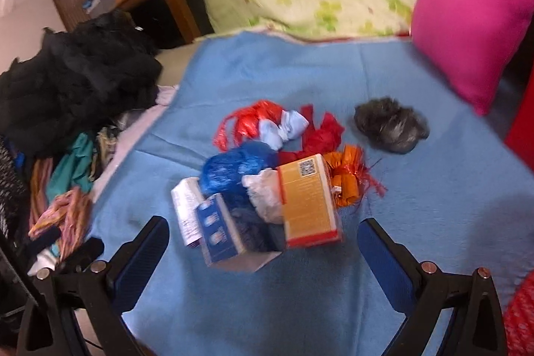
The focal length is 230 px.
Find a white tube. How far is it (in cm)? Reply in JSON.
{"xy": [187, 208], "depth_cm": 27.7}
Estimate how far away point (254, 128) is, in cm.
33.1
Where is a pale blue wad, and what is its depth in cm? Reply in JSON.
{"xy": [289, 125], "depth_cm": 32.2}
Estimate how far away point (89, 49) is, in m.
0.547
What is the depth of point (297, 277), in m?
0.199
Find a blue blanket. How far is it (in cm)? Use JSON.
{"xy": [295, 298], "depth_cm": 18.4}
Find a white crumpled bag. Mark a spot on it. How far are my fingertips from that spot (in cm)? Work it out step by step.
Where the fingertips would meet: pixel (262, 213), depth ≈ 12.9 cm
White crumpled bag: pixel (263, 193), depth ≈ 22.6 cm
Ahead = object depth - fingertip depth = 22.6 - 12.9 = 9.7 cm
Right of the fingertips ≈ 0.2 cm
Down from the fingertips ≈ 0.7 cm
Straight-line distance = sqrt(ahead^2 + right^2 + down^2) = sqrt(9.7^2 + 0.2^2 + 0.7^2) = 9.7 cm
